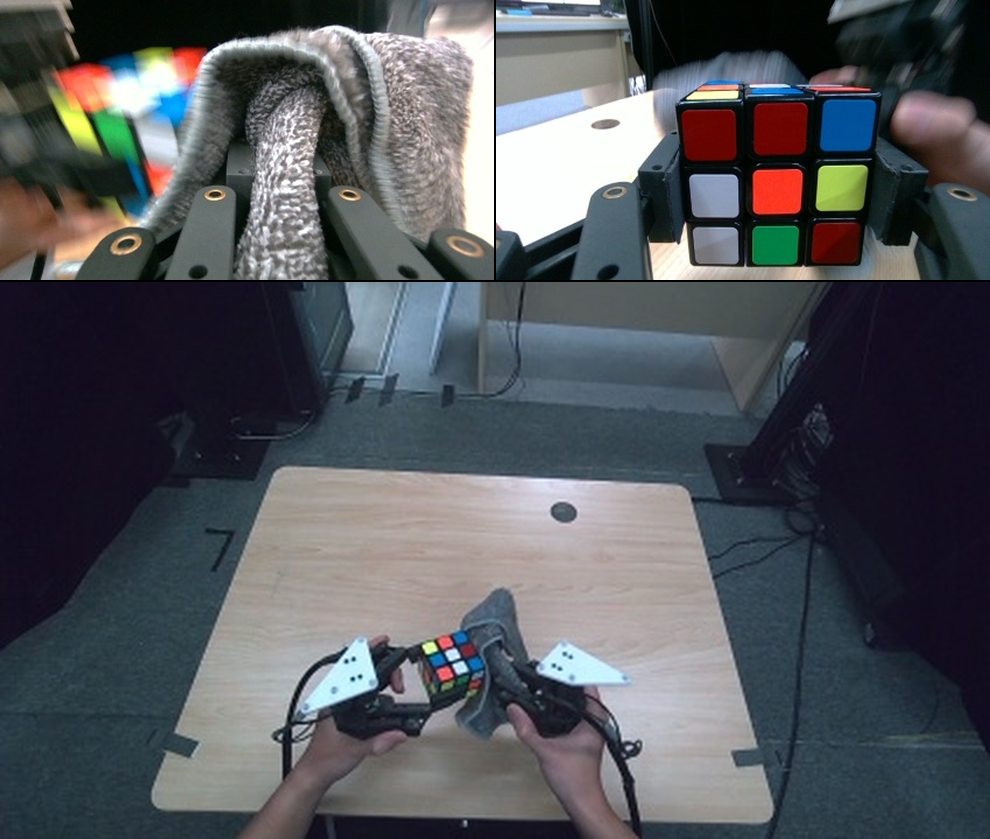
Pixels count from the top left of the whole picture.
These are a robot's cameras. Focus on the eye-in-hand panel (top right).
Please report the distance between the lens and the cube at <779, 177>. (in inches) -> 3.3 inches
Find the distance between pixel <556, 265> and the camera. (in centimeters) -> 6.0 centimeters
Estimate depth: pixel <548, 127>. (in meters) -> 0.433 meters
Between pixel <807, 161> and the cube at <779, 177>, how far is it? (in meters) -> 0.011 meters
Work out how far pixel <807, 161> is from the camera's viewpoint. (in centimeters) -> 8.4 centimeters
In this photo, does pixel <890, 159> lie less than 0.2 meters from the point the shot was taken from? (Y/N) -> Y
